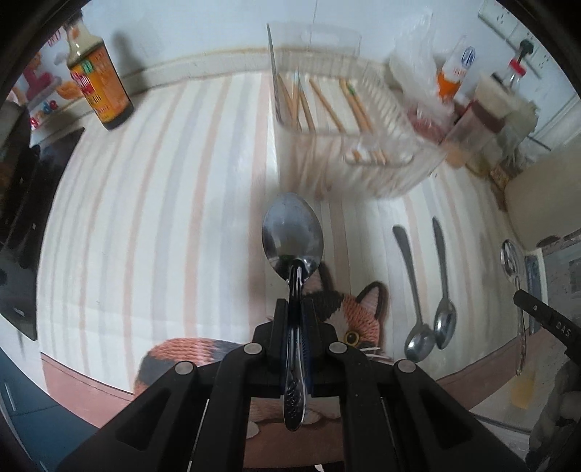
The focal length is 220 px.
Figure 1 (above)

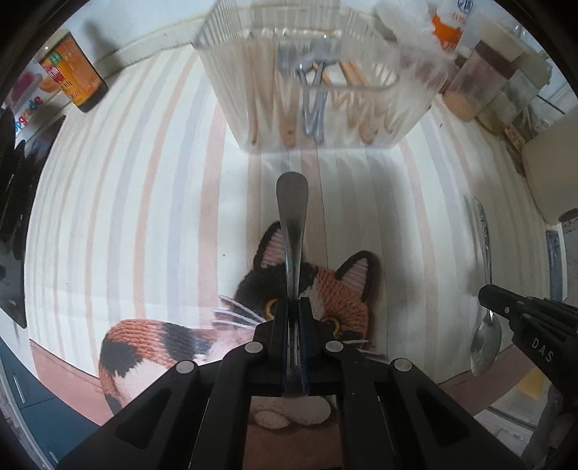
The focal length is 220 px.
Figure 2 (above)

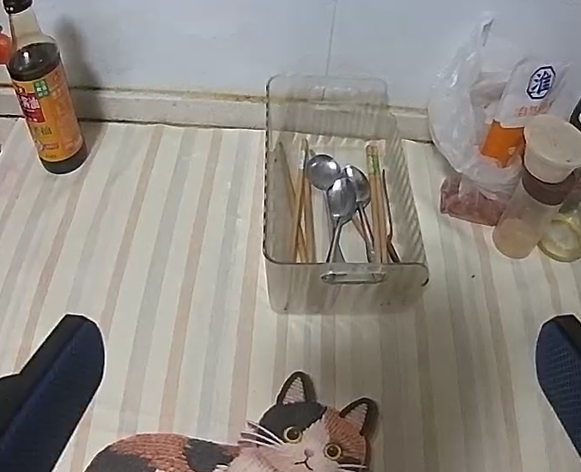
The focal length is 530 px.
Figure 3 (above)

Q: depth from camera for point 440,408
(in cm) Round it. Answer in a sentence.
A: From where the picture was taken, point 440,408 is about 47 cm away.
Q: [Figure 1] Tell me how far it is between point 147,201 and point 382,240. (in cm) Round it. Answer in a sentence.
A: The distance of point 147,201 from point 382,240 is about 27 cm.
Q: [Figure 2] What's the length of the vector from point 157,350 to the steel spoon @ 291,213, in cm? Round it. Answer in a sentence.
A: A straight line from point 157,350 to the steel spoon @ 291,213 would be 15 cm long.
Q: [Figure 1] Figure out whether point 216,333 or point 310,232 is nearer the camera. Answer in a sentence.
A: For point 310,232 versus point 216,333, closer to the camera is point 310,232.
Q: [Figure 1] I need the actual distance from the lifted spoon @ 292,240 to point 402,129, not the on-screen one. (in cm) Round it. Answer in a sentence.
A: From the lifted spoon @ 292,240 to point 402,129 it is 30 cm.
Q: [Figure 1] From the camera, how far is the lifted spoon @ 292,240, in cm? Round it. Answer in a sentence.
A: The z-distance from the camera to the lifted spoon @ 292,240 is 13 cm.
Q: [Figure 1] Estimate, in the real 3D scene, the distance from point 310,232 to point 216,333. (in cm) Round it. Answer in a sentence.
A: distance from point 310,232 to point 216,333 is roughly 14 cm
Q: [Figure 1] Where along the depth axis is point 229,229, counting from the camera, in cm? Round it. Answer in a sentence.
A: From where the picture was taken, point 229,229 is about 22 cm away.
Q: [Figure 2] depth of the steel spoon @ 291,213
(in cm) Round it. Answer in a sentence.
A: From where the picture was taken, the steel spoon @ 291,213 is about 13 cm away.
